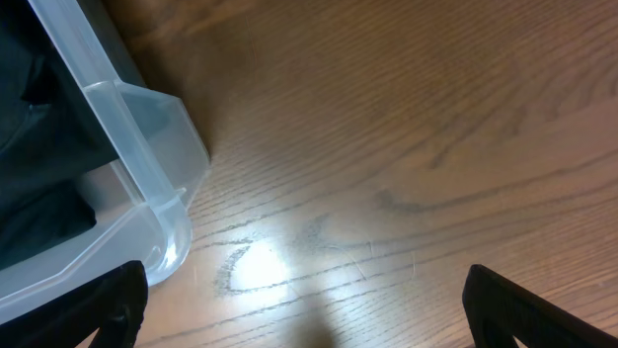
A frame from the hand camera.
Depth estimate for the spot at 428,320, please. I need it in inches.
Roughly 12.7 inches.
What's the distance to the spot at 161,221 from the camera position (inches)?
Roughly 5.6 inches.
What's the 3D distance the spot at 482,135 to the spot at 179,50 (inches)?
Roughly 10.3 inches.
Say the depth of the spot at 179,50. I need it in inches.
Roughly 9.8 inches.
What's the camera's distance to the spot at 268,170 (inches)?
Roughly 10.8 inches.
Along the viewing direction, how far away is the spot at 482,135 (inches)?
Roughly 10.9 inches.
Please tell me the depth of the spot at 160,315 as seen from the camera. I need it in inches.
Roughly 12.0 inches.
